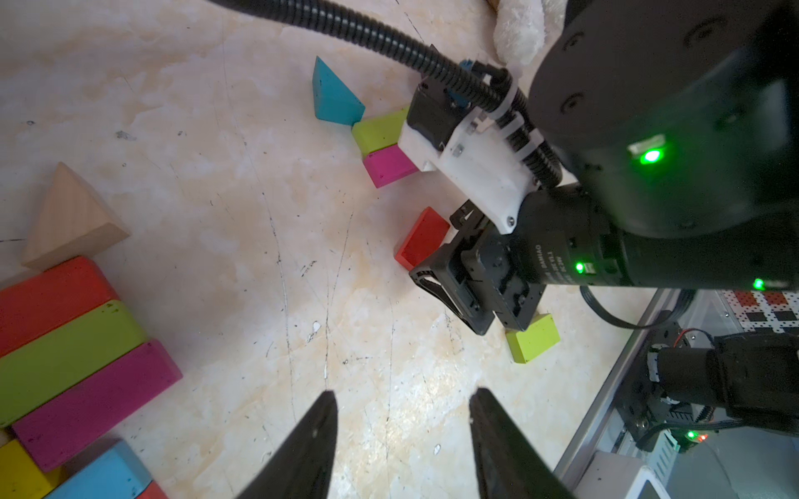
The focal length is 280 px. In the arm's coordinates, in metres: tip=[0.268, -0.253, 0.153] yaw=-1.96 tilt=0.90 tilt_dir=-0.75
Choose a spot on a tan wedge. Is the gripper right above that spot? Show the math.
Tan wedge: at (70, 221)
Going straight down, the gripper lands at: (330, 377)
Gap right in the image ≈ -0.154 m
Gap up in the image ≈ 0.081 m
Image right, in the arm's axes = (cos(yaw), sin(yaw)) = (cos(-1.96), sin(-1.96)) = (-0.379, -0.925)
Image up, in the arm's axes = (-sin(yaw), cos(yaw)) = (0.925, -0.379)
Move = gap right × image right + gap up × image up = -0.154 × (-0.379, -0.925) + 0.081 × (0.925, -0.379) = (0.133, 0.112) m
New position = tip + move = (0.268, -0.253) + (0.133, 0.112) = (0.401, -0.141) m
Length of the move = √(0.133² + 0.112²) = 0.174 m
Lined up (within 0.02 m)? 0.174 ≥ 0.02, so no
